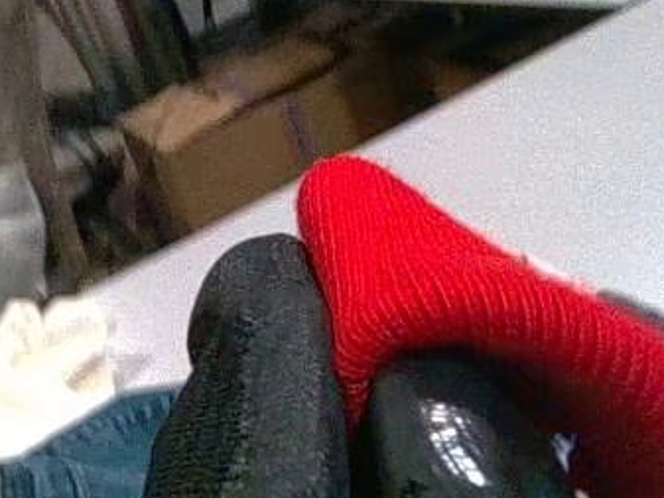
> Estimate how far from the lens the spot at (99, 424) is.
Around 34 centimetres.
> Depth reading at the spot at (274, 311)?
The spot at (274, 311) sits about 7 centimetres away.
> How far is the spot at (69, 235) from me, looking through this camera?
122 centimetres.
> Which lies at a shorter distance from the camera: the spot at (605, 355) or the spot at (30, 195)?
Going with the spot at (605, 355).
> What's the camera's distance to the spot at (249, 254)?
8 centimetres, roughly.
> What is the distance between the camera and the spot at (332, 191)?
9 centimetres or so.
